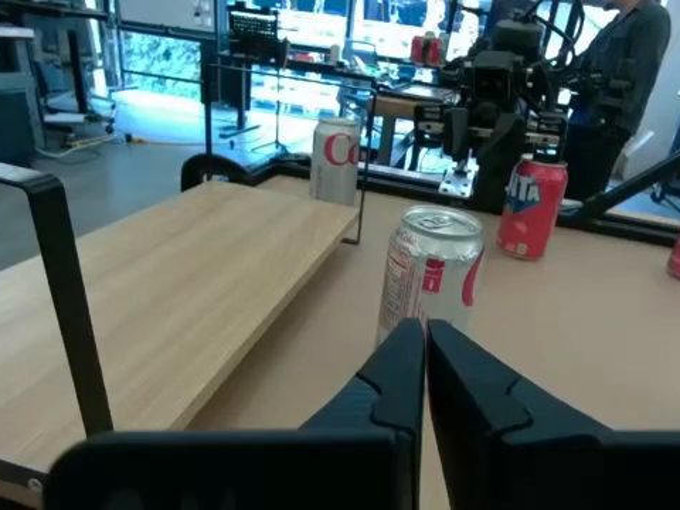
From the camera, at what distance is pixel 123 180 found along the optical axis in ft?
8.817

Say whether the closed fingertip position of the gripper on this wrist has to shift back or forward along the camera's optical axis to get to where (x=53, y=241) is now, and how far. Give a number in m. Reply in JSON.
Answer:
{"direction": "forward", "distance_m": 0.038}

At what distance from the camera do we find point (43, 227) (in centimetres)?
14.3

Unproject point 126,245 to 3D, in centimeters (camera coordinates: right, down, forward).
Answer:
(-18.2, -0.8, 41.1)

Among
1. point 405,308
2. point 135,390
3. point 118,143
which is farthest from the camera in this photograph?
point 118,143

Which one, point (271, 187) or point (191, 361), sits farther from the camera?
point (271, 187)

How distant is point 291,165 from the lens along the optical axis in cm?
78.9

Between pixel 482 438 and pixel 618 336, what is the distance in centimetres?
44.3

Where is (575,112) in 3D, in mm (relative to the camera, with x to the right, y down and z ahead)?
(1193, -721, 2215)

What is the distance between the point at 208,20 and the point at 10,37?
4.413ft

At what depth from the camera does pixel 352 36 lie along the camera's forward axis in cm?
354.4

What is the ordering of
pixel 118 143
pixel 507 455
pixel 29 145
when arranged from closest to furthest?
1. pixel 507 455
2. pixel 29 145
3. pixel 118 143

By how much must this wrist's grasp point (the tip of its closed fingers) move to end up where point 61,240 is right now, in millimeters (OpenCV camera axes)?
(-105, -25, 40)

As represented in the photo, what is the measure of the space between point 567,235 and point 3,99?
2926mm

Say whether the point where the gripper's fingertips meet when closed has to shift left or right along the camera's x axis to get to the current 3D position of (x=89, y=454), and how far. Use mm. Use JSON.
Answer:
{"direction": "left", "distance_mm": 39}

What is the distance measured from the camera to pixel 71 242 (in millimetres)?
151

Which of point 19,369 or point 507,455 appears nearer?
point 507,455

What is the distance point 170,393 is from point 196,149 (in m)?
3.387

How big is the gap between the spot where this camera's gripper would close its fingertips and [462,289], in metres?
0.203

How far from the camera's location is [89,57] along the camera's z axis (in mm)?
3480

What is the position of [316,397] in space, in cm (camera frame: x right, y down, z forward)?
(-1.6, 10.2, 32.9)

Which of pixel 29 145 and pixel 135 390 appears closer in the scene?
pixel 135 390

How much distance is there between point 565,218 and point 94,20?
3.786 m

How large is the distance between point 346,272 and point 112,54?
12.849ft

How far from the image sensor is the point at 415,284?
0.982 ft

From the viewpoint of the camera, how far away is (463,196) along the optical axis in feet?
2.360

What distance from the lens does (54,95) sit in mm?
3405
